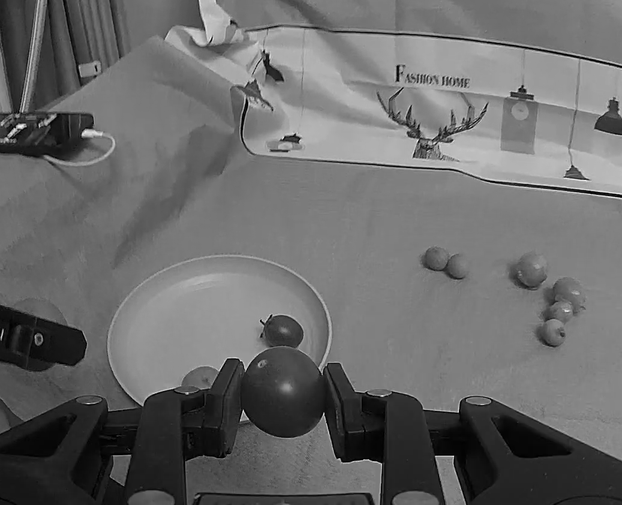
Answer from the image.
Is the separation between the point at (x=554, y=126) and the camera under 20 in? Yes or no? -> No
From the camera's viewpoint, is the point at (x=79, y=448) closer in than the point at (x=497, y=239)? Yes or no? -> Yes
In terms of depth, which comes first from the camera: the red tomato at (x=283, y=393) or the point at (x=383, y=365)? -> The red tomato at (x=283, y=393)
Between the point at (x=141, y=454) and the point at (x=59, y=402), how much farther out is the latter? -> 10 in
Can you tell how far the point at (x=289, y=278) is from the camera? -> 17 in
